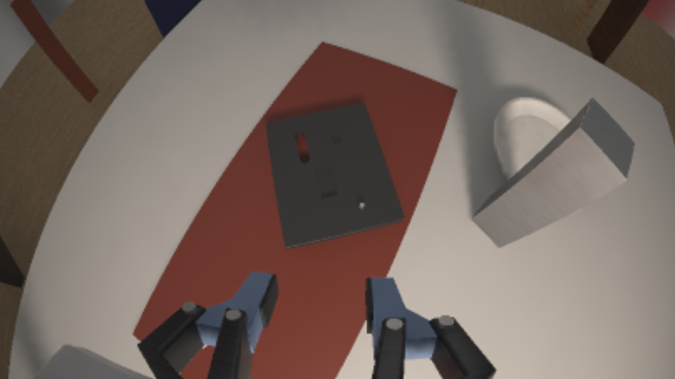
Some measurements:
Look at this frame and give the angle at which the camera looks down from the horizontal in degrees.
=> 68
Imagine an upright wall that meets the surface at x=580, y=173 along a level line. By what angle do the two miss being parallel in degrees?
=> 0
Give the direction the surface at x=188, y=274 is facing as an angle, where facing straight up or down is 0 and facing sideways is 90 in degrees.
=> 0
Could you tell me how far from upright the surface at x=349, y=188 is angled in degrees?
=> 90
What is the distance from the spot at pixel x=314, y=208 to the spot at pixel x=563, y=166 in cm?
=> 24.3
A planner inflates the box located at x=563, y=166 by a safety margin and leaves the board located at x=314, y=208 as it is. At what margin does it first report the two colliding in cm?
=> 8.3
